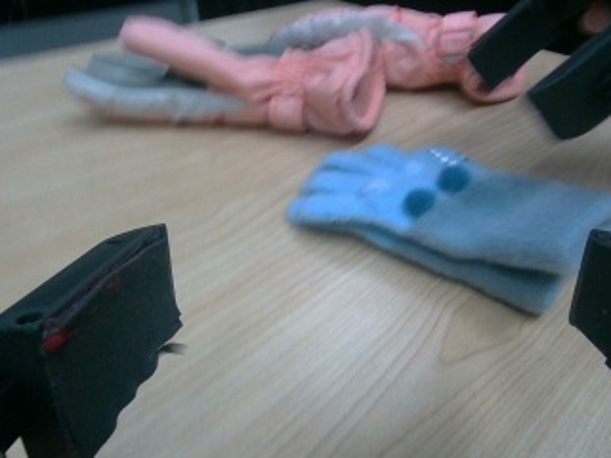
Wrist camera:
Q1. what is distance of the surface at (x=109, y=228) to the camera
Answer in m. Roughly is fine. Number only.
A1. 0.21

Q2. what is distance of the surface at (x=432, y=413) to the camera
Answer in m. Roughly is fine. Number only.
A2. 0.13

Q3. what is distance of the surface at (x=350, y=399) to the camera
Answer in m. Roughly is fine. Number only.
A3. 0.13

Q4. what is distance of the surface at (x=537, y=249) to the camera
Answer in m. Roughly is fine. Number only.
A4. 0.14

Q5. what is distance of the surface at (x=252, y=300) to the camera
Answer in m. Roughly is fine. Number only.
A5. 0.17

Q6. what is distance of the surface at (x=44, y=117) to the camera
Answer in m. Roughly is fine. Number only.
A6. 0.31

